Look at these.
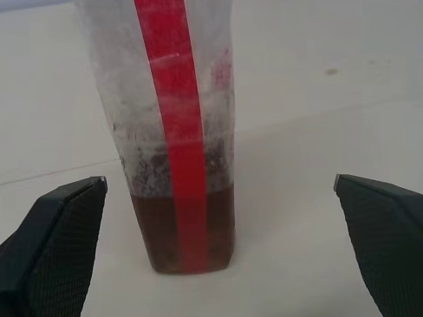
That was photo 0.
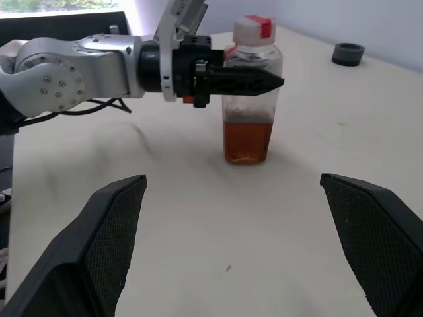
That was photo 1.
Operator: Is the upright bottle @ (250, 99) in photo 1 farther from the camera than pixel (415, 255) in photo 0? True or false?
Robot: True.
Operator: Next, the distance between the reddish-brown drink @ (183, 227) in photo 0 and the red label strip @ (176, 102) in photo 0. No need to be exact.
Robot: 0.06 meters.
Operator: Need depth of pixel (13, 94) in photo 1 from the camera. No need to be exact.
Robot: 0.23 meters.
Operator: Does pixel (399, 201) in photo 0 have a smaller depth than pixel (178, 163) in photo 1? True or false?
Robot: True.
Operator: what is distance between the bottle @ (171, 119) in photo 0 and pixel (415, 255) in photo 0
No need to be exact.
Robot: 0.08 meters.
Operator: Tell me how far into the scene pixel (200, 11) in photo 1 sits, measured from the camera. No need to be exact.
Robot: 0.29 meters.
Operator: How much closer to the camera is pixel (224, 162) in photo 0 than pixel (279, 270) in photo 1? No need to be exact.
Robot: 0.08 meters.
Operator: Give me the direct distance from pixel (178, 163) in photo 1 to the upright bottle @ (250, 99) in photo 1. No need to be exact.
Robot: 0.12 meters.
